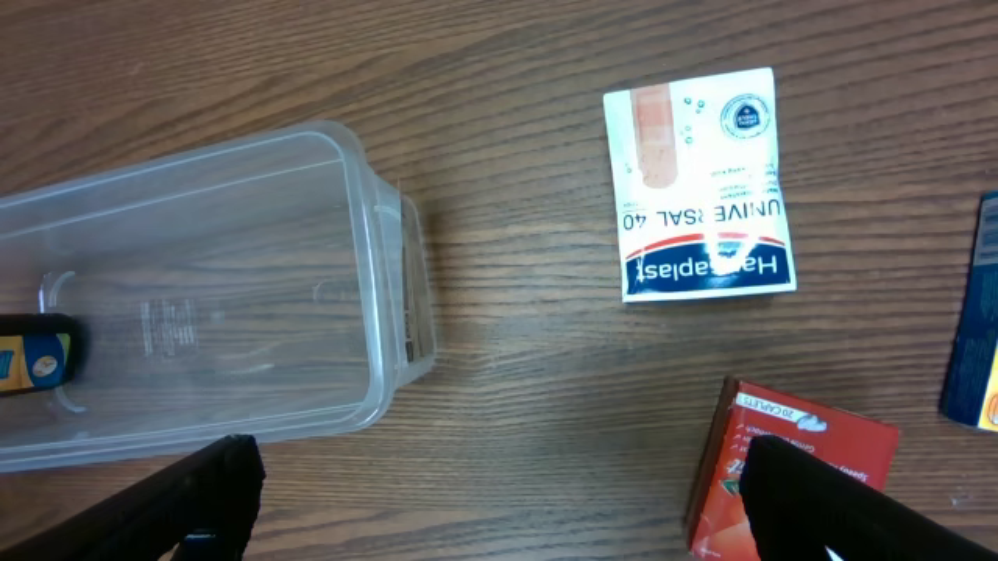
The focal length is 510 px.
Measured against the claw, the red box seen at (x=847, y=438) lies right.
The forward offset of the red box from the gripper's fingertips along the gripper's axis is 104 millimeters.
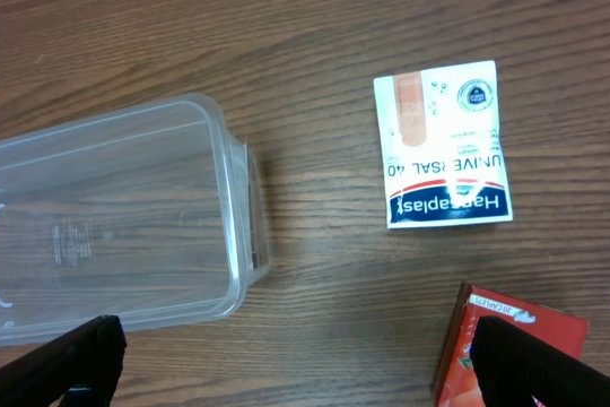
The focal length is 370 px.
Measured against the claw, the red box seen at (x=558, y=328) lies right.
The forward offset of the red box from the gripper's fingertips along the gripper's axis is 101 millimeters.
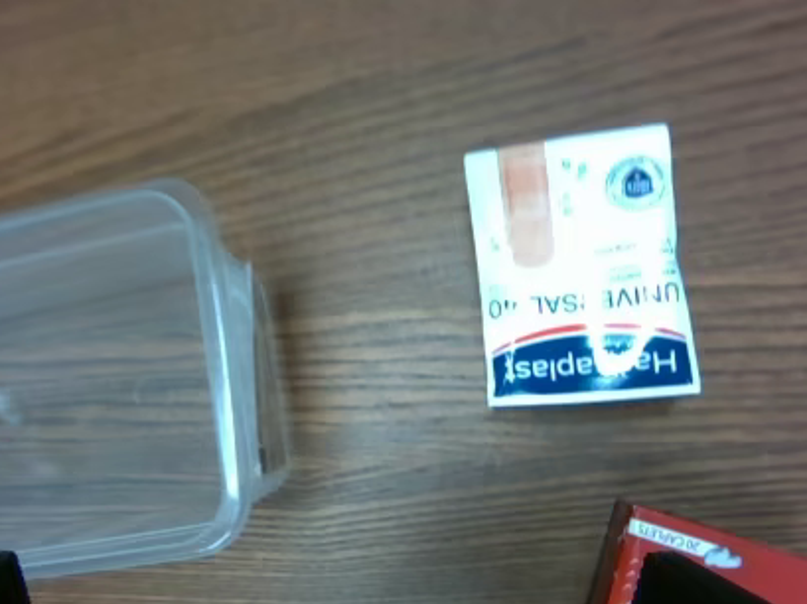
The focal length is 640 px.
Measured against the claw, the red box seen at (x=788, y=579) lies right.
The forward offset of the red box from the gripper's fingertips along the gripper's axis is 105 millimeters.
